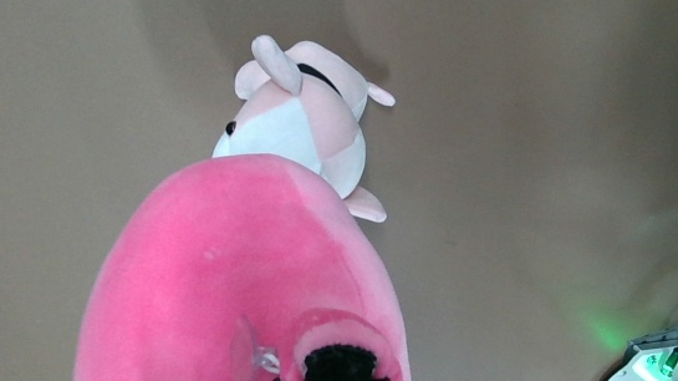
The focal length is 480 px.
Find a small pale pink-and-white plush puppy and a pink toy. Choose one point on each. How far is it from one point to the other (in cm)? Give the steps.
Small pale pink-and-white plush puppy: pixel (305, 97), depth ≈ 34.0 cm
Pink toy: pixel (241, 269), depth ≈ 16.5 cm
Offset across the image ≈ 10.6 cm
Depth offset = 34.0 − 16.5 = 17.5 cm
Total distance = √(offset across the image² + depth offset²) = √(10.6² + 17.5²) = 20.5 cm
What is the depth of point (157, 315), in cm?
16.0
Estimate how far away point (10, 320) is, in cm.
51.0
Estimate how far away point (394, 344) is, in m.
0.158
